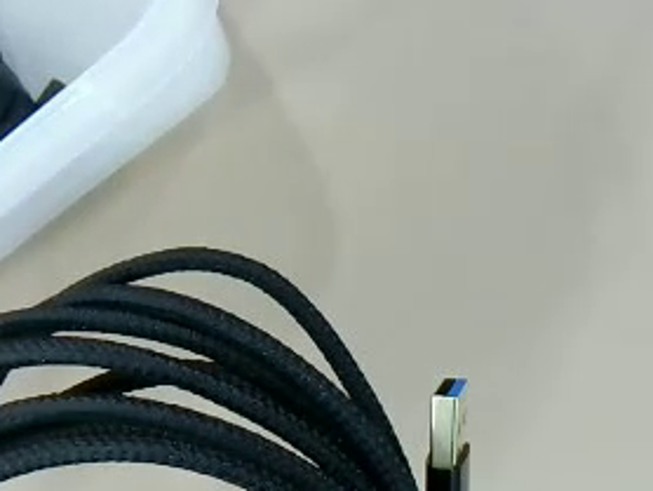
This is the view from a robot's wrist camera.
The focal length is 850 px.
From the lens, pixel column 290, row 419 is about 13 centimeters away.
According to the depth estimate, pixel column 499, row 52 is 34 centimeters from the camera.
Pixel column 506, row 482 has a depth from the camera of 33 centimeters.
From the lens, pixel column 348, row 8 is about 35 centimeters away.
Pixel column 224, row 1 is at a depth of 36 centimeters.
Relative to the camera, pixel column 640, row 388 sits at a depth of 32 centimeters.
